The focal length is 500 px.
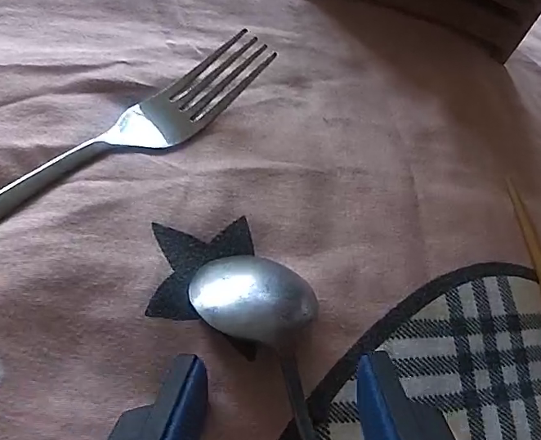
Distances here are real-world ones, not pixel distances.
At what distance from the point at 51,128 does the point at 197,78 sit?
5.9 cm

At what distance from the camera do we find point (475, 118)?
0.724ft

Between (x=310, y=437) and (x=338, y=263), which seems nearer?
(x=310, y=437)

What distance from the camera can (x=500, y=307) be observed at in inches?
6.36

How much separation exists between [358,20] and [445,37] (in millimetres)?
57

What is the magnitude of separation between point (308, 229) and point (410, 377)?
2.19 inches

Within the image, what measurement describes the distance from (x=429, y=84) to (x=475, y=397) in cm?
14.7

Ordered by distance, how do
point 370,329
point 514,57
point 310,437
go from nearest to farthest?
1. point 310,437
2. point 370,329
3. point 514,57

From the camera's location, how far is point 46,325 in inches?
4.73

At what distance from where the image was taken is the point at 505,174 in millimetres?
203

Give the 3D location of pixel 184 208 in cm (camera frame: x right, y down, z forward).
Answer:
(-2.6, -0.4, 15.1)

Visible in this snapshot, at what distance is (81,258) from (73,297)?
1.2 cm

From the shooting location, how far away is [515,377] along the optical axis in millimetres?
149

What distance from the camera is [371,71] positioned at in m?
0.22

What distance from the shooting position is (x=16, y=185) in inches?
5.45

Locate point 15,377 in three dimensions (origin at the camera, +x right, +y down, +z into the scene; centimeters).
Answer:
(-6.4, 3.9, 11.1)

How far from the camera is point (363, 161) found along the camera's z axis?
0.18 metres

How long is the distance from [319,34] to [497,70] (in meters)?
0.11

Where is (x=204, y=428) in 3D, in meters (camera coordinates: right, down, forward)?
(-0.017, 0.052, 0.117)

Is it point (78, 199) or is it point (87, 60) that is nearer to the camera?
point (78, 199)

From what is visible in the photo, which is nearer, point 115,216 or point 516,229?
point 115,216

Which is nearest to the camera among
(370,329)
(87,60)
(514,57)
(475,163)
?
(370,329)

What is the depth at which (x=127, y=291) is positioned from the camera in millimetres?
131
